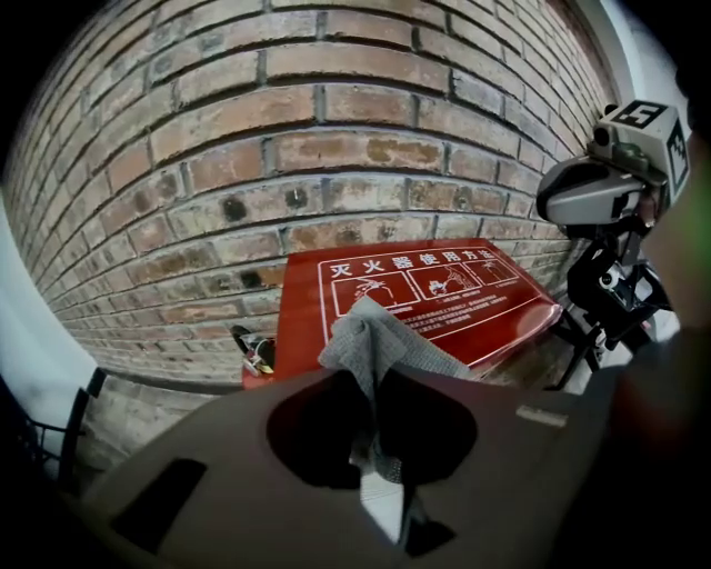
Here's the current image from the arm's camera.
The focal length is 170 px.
camera to point x=259, y=236 distance pls
About 22.0 centimetres.
For point x=374, y=240 and point x=267, y=176, which is farther from the camera?
Point x=374, y=240.
What depth would a depth sensor at the camera report for point x=432, y=192?
About 23.6 centimetres.
Tell me the distance from the viewpoint to point x=211, y=260.
About 21.9 centimetres.
